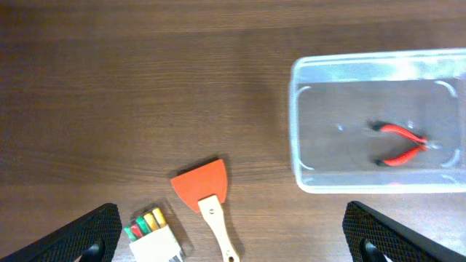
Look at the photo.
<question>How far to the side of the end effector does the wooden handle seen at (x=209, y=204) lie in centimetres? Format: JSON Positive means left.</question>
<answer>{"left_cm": 4.2}</answer>
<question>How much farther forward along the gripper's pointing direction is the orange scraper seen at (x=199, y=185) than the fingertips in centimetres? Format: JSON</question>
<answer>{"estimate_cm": 25.5}</answer>
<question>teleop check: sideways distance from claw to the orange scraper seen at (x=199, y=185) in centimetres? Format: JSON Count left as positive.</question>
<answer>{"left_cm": 5.9}</answer>
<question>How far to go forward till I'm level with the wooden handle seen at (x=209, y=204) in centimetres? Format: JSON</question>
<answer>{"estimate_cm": 23.7}</answer>
